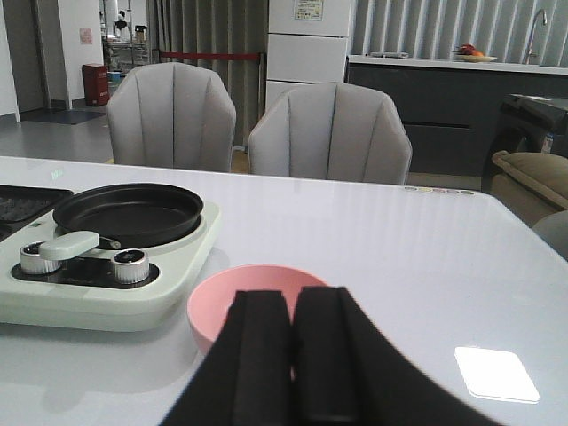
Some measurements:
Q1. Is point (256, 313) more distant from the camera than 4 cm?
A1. yes

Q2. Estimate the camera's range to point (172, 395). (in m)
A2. Close to 0.351 m.

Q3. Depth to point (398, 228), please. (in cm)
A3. 69.3 cm, roughly.

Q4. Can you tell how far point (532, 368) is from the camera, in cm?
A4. Its depth is about 40.1 cm.

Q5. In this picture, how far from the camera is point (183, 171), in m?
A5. Somewhere near 0.915 m.

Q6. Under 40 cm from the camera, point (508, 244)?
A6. no

